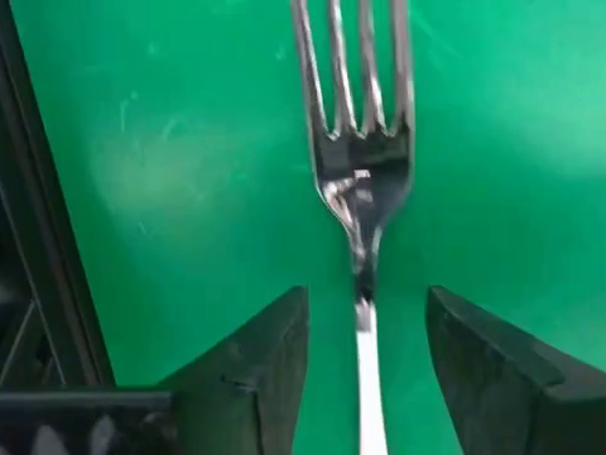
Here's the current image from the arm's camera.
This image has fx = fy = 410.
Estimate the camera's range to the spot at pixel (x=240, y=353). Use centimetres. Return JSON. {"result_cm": 6.8}
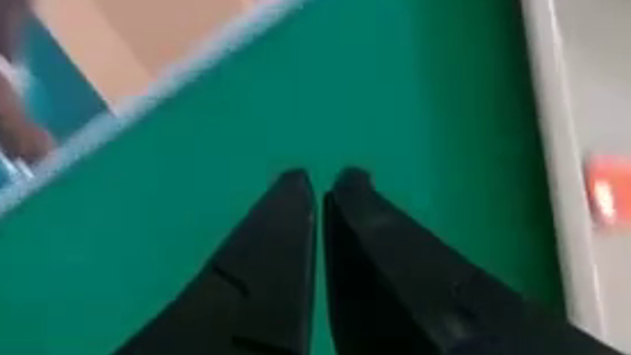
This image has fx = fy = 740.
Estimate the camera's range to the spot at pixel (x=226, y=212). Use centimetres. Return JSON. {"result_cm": 24.3}
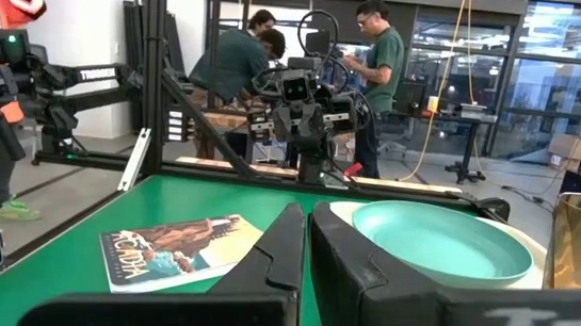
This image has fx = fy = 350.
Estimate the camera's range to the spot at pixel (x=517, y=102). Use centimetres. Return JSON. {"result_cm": 486.7}
